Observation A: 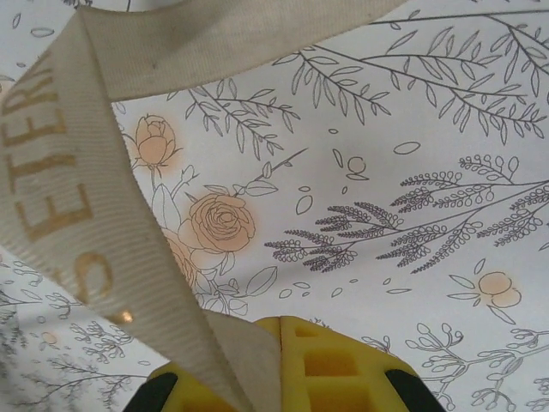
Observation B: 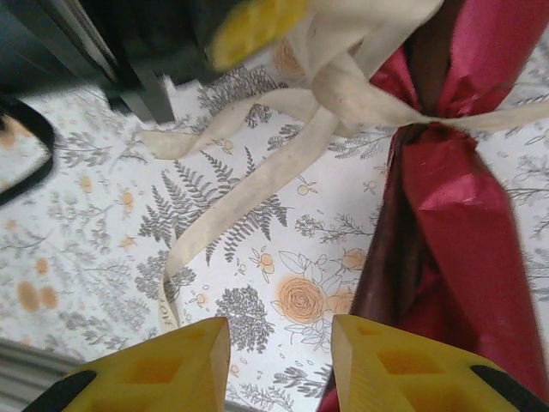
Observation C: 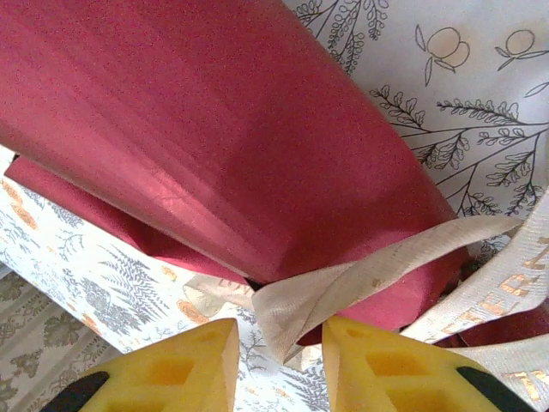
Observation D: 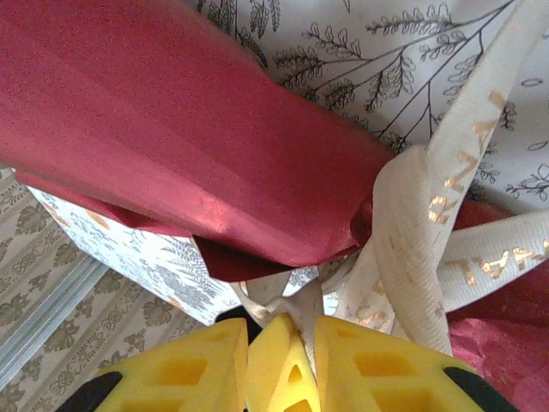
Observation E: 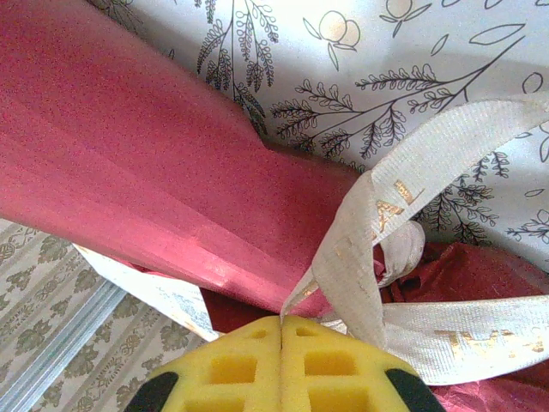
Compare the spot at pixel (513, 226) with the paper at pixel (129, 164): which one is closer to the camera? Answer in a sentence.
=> In this photo, of the spot at pixel (513, 226) and the paper at pixel (129, 164), the one closer to the camera is the paper at pixel (129, 164).
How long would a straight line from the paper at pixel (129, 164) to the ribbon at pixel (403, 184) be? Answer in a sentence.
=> distance from the paper at pixel (129, 164) to the ribbon at pixel (403, 184) is roughly 0.080 metres
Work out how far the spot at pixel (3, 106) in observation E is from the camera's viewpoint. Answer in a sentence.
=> The spot at pixel (3, 106) in observation E is at a depth of 0.089 metres.
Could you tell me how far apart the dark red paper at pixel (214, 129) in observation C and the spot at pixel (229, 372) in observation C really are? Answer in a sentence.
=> A string stretched from the dark red paper at pixel (214, 129) in observation C to the spot at pixel (229, 372) in observation C would measure 0.058 metres.
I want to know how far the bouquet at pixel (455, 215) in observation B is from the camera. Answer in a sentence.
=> The bouquet at pixel (455, 215) in observation B lies at roughly 0.154 metres from the camera.
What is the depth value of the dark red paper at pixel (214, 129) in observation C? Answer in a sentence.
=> The dark red paper at pixel (214, 129) in observation C is at a depth of 0.082 metres.
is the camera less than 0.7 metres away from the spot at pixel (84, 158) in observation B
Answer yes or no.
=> yes
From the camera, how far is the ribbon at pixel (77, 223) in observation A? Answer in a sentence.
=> The camera's distance to the ribbon at pixel (77, 223) in observation A comes out to 0.050 metres.
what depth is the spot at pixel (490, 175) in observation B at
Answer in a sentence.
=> The distance from the camera to the spot at pixel (490, 175) in observation B is 0.155 metres.
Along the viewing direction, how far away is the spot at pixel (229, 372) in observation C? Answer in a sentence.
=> The z-distance from the camera to the spot at pixel (229, 372) in observation C is 0.078 metres.
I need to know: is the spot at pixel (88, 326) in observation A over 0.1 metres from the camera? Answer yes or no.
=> yes
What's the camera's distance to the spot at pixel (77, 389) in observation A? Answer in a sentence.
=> The distance from the camera to the spot at pixel (77, 389) in observation A is 0.200 metres.
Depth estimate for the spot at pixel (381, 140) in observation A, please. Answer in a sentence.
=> The z-distance from the camera to the spot at pixel (381, 140) in observation A is 0.106 metres.
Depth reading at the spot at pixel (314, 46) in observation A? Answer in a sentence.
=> The spot at pixel (314, 46) in observation A sits 0.098 metres from the camera.
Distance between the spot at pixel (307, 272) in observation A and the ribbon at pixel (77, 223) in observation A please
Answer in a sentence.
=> The direct distance between the spot at pixel (307, 272) in observation A and the ribbon at pixel (77, 223) in observation A works out to 0.095 metres.
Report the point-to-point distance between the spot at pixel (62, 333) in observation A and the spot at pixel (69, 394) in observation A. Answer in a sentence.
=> In the real scene, the spot at pixel (62, 333) in observation A and the spot at pixel (69, 394) in observation A are separated by 0.054 metres, point to point.
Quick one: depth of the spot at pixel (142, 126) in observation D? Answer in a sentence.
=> The spot at pixel (142, 126) in observation D has a depth from the camera of 0.091 metres.
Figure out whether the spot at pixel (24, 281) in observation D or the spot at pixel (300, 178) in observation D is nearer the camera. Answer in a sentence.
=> From the camera's viewpoint, the closer of the spot at pixel (300, 178) in observation D and the spot at pixel (24, 281) in observation D is the spot at pixel (300, 178) in observation D.
